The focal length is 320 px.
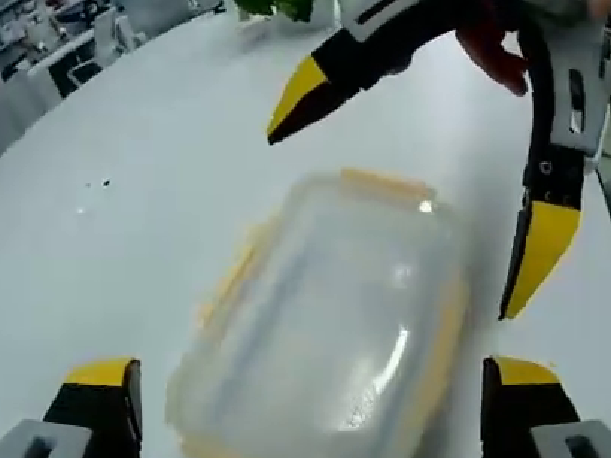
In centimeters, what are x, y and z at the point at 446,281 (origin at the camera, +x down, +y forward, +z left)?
(4.0, 21.7, -10.4)

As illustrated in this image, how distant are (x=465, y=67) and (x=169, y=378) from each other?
1.982 ft

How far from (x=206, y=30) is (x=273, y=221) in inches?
35.49

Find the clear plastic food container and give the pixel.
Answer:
(328, 339)

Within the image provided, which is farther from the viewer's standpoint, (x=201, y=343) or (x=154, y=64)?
(x=154, y=64)

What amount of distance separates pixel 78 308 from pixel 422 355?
0.299m

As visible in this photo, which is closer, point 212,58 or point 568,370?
point 568,370

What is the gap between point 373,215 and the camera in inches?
10.48

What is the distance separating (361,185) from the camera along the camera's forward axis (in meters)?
0.291

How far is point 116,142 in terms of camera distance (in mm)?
426

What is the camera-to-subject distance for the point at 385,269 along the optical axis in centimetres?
23.1

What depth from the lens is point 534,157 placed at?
97mm

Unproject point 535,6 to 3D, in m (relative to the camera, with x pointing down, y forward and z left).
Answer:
(-0.095, 0.082, -0.097)

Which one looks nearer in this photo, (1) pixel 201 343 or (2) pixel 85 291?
(1) pixel 201 343

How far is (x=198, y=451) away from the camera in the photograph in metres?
0.159

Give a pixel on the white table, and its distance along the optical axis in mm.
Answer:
[82,257], 279 mm

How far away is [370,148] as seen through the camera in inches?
12.84

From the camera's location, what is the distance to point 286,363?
19.5 cm

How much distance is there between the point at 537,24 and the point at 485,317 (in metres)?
0.188
